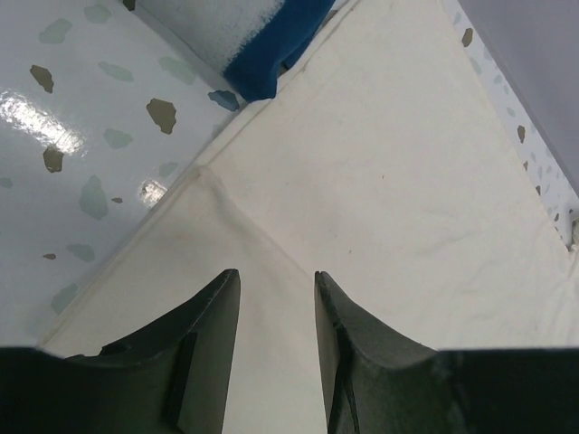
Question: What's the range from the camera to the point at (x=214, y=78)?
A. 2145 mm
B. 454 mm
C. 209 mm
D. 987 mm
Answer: C

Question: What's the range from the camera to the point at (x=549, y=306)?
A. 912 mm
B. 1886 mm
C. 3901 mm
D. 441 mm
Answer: D

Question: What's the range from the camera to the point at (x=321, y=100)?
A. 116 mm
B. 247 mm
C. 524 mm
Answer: B

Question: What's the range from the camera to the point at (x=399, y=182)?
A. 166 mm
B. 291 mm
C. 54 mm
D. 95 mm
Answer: B

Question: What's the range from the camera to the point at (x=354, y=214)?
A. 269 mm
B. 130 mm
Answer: A

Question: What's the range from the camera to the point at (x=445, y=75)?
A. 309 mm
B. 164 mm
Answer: A

